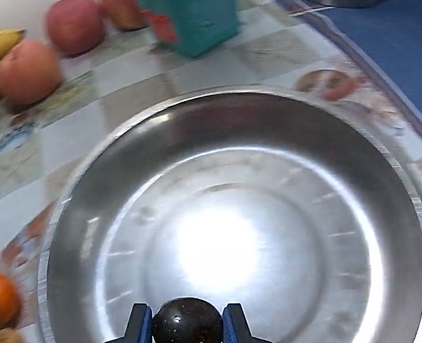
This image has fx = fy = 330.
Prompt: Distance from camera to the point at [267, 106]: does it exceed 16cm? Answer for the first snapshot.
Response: Yes.

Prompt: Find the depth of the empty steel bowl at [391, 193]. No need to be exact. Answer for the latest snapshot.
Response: From where the picture was taken, the empty steel bowl at [391, 193] is about 18cm away.

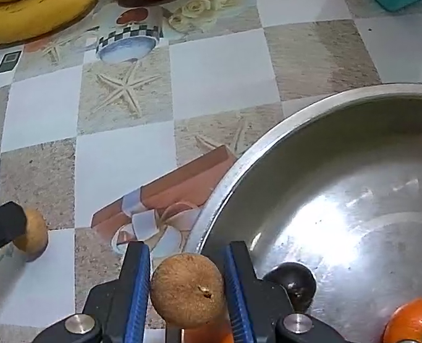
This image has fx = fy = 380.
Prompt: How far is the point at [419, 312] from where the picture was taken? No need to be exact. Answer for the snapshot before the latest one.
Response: The estimated depth of the point at [419, 312] from the camera is 13cm.

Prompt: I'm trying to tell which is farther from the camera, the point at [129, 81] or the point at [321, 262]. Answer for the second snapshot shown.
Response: Of the pair the point at [129, 81] and the point at [321, 262], the one farther out is the point at [129, 81].

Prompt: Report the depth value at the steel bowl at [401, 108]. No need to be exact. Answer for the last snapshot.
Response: The distance between the lens and the steel bowl at [401, 108] is 18cm.

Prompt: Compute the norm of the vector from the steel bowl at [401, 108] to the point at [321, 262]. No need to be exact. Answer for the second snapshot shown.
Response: The distance from the steel bowl at [401, 108] to the point at [321, 262] is 9cm.

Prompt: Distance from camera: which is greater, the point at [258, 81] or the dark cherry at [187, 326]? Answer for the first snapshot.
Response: Out of the point at [258, 81] and the dark cherry at [187, 326], the one further from the camera is the point at [258, 81].

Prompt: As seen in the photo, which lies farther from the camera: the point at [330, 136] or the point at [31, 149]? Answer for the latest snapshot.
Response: Of the two, the point at [330, 136] and the point at [31, 149], the farther is the point at [31, 149].

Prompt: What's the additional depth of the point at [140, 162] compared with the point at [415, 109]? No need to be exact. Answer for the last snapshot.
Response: From the camera, the point at [140, 162] is more distant than the point at [415, 109] by 5cm.

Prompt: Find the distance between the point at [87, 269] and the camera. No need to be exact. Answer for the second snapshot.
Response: The point at [87, 269] appears at a camera distance of 21cm.

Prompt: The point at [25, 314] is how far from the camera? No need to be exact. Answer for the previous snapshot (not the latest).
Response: The camera depth at the point at [25, 314] is 20cm.

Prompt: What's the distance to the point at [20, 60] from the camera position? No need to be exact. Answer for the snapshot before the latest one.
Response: By my estimate, the point at [20, 60] is 29cm from the camera.

